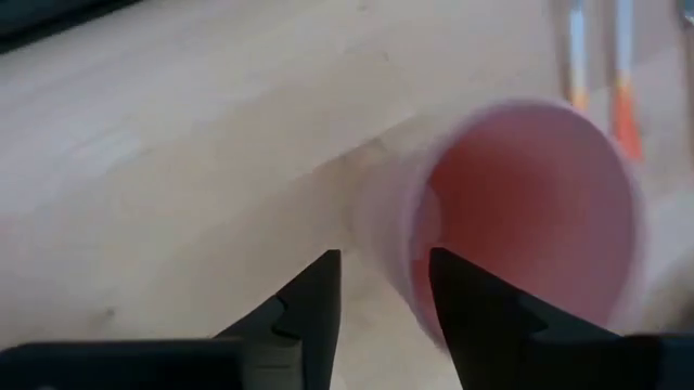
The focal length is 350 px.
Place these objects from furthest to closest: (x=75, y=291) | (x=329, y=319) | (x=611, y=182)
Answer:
(x=75, y=291)
(x=611, y=182)
(x=329, y=319)

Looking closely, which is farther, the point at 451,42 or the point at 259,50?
the point at 451,42

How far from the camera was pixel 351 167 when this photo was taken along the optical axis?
0.200 metres

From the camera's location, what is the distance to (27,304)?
0.161 m

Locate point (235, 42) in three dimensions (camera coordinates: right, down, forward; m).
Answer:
(-0.060, -0.082, 0.183)

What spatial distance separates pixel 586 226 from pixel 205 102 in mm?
177

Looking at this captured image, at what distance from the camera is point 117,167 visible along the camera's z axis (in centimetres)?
17.0

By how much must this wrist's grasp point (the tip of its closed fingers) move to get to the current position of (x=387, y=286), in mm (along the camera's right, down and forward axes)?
(12, 32, 96)

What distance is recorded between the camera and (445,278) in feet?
0.301

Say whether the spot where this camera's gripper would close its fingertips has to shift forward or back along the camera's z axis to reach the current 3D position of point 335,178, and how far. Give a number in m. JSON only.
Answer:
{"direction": "forward", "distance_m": 0.088}

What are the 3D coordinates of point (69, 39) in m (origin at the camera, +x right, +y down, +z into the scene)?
(-0.133, -0.076, 0.165)

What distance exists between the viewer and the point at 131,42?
171 mm

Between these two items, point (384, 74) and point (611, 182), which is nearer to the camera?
point (611, 182)

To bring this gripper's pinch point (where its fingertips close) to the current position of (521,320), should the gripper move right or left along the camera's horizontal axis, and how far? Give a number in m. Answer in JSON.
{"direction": "right", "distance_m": 0.020}

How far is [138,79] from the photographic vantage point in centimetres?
17.2

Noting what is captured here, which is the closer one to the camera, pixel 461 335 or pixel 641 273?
pixel 461 335

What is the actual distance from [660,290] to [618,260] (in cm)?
21.6

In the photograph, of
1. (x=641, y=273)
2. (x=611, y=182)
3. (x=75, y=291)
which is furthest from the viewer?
(x=641, y=273)

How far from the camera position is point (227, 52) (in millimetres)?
182

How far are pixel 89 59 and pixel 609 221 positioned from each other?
9.02 inches

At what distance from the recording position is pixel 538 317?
2.47 inches

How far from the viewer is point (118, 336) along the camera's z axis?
6.72 inches

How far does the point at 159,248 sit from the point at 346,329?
108mm

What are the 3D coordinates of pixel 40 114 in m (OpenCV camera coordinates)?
(-0.144, -0.039, 0.162)

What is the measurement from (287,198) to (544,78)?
0.187 metres

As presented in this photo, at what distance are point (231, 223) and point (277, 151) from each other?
0.045 meters

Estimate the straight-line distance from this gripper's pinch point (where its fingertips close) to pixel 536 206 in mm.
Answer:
69
